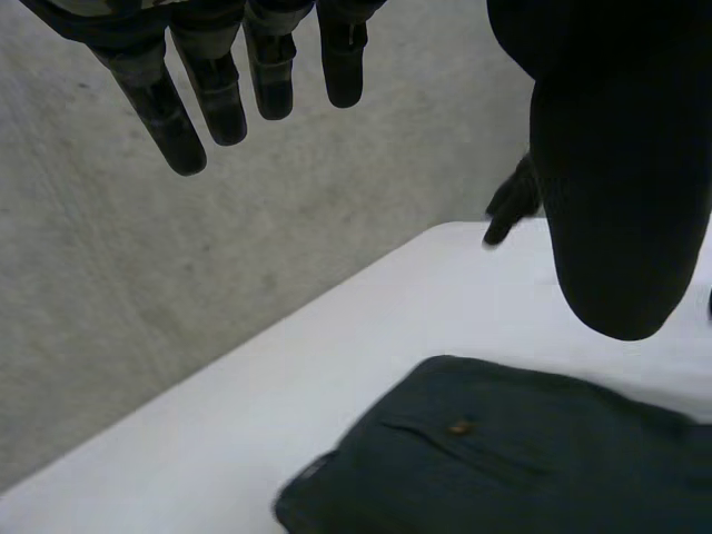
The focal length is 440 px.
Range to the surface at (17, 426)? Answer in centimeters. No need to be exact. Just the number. 54
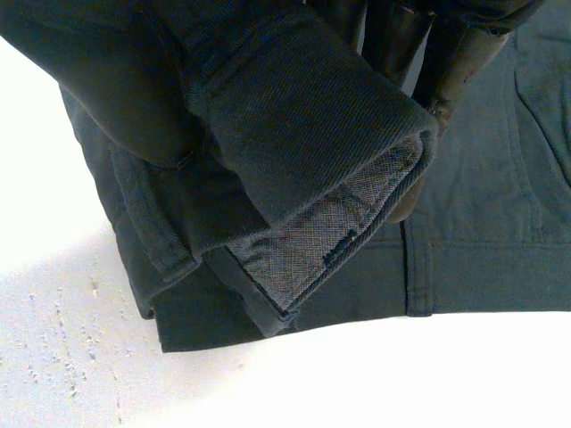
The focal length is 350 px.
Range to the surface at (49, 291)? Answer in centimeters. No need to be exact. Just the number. 14
